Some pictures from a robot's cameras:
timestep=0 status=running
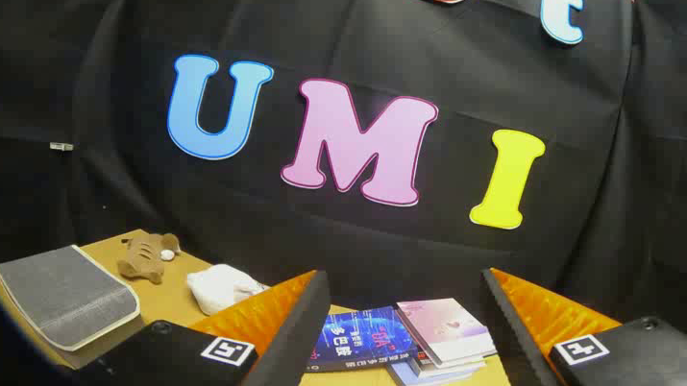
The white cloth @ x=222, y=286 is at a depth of 24.2 inches.
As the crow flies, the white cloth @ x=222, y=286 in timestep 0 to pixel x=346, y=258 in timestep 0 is 14.3 inches.
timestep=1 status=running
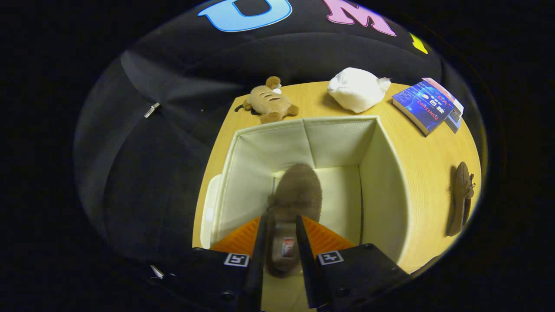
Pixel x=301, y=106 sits 16.8 inches from the camera.
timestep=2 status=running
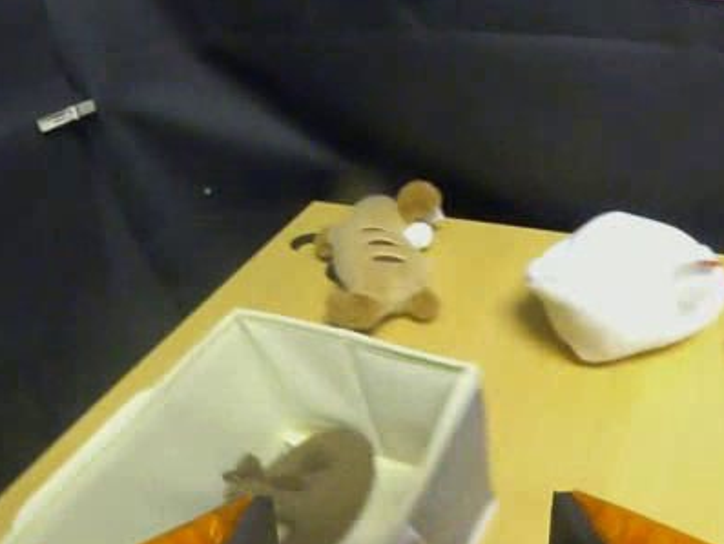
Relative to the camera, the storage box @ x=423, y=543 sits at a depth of 11.5 inches.
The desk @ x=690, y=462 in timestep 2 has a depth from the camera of 16.1 inches.
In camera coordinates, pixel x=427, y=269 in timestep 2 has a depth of 25.8 inches.
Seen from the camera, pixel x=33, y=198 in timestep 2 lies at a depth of 34.2 inches.
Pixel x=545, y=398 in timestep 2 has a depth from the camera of 20.0 inches.
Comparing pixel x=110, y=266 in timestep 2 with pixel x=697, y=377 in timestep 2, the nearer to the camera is pixel x=697, y=377 in timestep 2.
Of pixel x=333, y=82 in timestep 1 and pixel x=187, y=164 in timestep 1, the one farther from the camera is pixel x=187, y=164 in timestep 1.
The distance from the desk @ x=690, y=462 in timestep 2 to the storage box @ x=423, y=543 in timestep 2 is 10.2 inches.
